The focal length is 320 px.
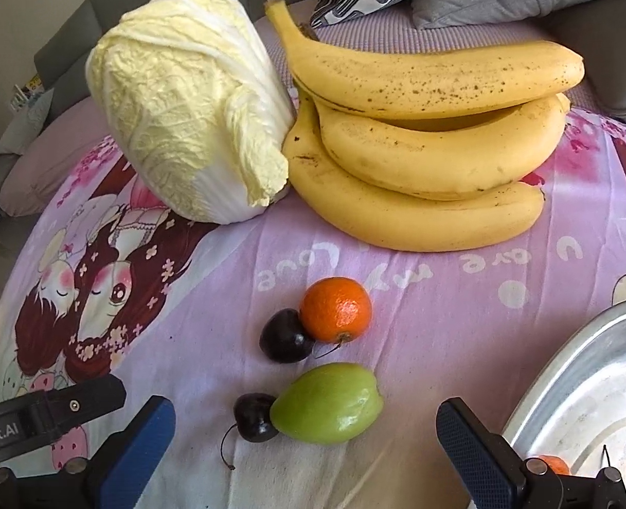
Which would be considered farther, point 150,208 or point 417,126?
point 150,208

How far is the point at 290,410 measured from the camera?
0.132 meters

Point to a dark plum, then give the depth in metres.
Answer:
(285, 336), 0.161 metres

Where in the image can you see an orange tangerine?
[337,309]

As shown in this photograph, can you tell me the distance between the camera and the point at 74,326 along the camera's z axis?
25.0 cm

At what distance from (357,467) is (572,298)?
0.510 ft

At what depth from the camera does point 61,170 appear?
68.6 centimetres

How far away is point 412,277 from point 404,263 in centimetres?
1.1

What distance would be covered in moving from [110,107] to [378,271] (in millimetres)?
176

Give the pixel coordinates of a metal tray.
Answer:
(605, 391)

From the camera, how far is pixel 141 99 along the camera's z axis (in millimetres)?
118

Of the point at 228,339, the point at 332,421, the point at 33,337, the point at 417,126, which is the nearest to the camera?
the point at 332,421

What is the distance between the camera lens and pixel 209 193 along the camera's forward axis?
0.181 metres

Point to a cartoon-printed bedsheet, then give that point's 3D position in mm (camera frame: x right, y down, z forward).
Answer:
(426, 262), at (68, 3, 183)

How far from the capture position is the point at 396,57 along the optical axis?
133 mm

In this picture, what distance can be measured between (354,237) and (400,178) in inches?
2.26

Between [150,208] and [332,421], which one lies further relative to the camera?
[150,208]

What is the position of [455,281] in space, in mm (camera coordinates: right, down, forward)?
(82, 13, 169)

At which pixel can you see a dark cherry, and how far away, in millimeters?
[255, 417], 143 millimeters

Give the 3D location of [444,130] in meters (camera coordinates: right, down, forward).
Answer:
(0.072, -0.071, 0.156)

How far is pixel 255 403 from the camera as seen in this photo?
0.148m

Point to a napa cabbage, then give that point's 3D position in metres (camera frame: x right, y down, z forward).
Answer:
(189, 107), at (-0.055, -0.070, 0.128)

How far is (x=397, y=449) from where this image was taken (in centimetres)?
13.0
